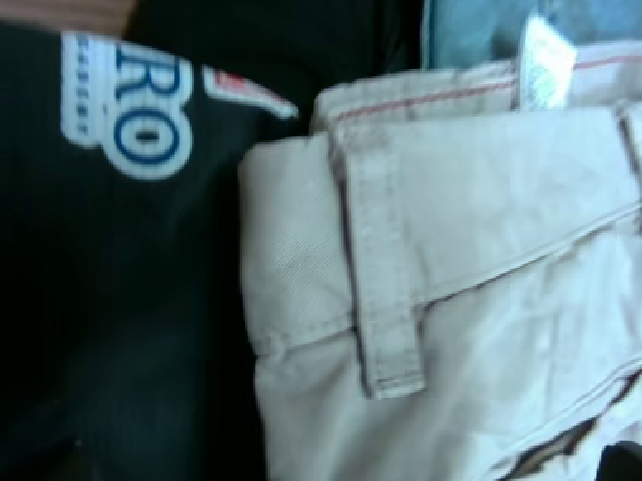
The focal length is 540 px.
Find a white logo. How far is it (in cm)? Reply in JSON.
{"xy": [128, 81], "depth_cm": 11.0}
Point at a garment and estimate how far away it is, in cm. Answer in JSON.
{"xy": [32, 149], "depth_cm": 10.5}
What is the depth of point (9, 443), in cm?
10.8
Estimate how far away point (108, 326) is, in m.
0.116
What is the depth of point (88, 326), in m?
0.114
